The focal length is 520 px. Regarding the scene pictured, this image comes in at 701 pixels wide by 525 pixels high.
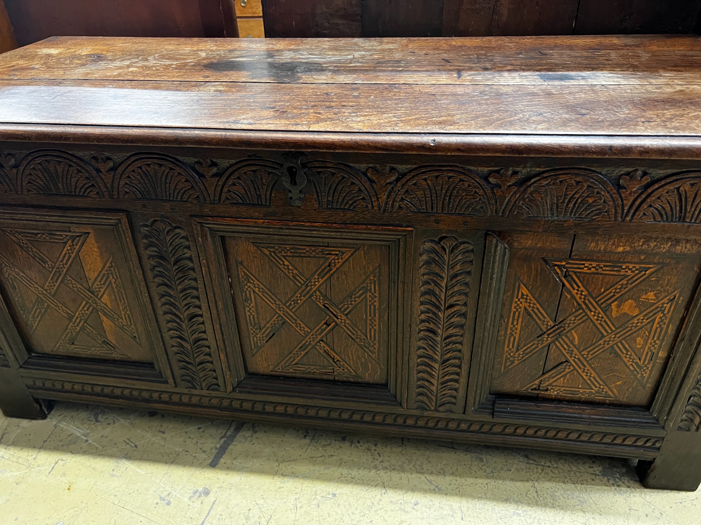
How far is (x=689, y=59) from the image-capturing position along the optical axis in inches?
47.3

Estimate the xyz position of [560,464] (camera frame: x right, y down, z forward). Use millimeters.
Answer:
(552, 533, 1369)

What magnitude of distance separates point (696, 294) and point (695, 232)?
15 centimetres

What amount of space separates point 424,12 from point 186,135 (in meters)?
0.94

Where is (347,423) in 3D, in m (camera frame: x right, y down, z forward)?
(-0.01, 0.42, 1.36)

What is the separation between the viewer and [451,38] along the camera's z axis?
4.84ft

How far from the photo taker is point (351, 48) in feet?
4.65

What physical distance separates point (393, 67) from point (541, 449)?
3.34 feet

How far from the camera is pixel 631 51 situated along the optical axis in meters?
1.28

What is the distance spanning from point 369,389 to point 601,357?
0.53 meters

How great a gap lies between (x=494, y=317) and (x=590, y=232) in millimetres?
267

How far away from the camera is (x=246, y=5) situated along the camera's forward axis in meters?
1.90

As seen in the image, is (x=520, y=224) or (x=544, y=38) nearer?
(x=520, y=224)

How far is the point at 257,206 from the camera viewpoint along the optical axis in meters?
1.05

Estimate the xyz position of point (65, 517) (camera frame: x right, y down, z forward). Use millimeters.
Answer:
(-694, 621, 1267)

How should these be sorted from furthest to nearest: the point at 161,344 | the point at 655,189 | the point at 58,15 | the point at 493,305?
the point at 58,15
the point at 161,344
the point at 493,305
the point at 655,189

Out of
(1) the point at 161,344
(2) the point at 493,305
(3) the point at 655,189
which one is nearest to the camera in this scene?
(3) the point at 655,189

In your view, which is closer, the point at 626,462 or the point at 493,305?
the point at 493,305

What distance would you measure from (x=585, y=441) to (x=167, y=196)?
1117 millimetres

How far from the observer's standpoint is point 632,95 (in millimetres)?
1022

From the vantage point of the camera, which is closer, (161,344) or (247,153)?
(247,153)

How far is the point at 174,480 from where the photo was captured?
1.35 m

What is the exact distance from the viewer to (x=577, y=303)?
107cm
